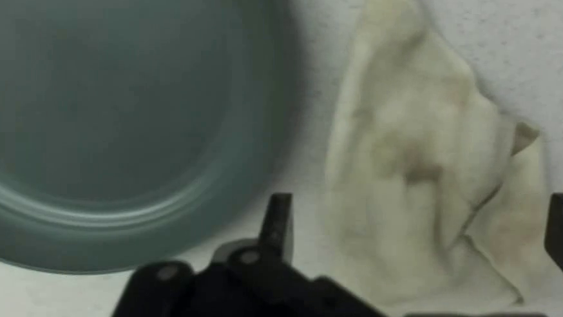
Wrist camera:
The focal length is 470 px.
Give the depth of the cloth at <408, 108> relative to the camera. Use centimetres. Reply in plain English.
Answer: The depth of the cloth at <408, 108> is 28.0 centimetres.
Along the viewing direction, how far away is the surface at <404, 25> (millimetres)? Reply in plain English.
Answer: The z-distance from the camera to the surface at <404, 25> is 268 millimetres.
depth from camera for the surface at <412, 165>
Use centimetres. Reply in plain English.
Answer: The distance between the lens and the surface at <412, 165> is 27.6 centimetres.
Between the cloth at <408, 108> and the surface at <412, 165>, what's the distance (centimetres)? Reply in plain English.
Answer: Between the cloth at <408, 108> and the surface at <412, 165>, the distance is 3.5 centimetres.
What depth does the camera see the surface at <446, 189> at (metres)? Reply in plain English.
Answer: The z-distance from the camera to the surface at <446, 189> is 0.271 metres.
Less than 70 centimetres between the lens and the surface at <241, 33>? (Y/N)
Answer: Y.
